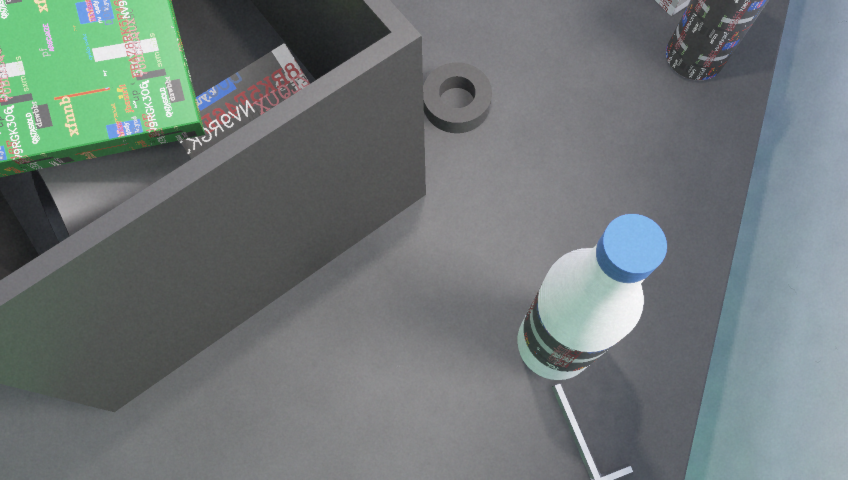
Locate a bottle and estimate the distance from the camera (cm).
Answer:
[590,299], 38.0 cm

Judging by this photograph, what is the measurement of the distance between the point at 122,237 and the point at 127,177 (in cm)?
10.2

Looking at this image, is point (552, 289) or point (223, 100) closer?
point (552, 289)

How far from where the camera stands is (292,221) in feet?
1.539

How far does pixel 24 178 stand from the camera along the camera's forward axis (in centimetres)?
60.1

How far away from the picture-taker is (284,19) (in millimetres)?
590

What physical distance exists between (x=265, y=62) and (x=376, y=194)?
0.430 feet

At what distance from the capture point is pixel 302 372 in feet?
1.783

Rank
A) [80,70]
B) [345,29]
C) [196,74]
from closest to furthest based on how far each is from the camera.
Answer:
[80,70] → [345,29] → [196,74]

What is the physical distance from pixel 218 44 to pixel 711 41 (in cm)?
43.3

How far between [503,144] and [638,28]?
17.7 centimetres

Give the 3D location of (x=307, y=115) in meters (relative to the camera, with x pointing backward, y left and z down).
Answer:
(-0.377, 0.063, -0.067)

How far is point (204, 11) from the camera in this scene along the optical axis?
0.658 meters

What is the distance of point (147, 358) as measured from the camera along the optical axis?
49.5 cm

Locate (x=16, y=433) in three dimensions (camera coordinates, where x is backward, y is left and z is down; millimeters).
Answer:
(-531, 310, 147)

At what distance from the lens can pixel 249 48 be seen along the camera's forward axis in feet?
2.109

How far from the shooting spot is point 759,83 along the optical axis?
2.055 ft

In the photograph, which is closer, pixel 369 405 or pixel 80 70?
pixel 80 70
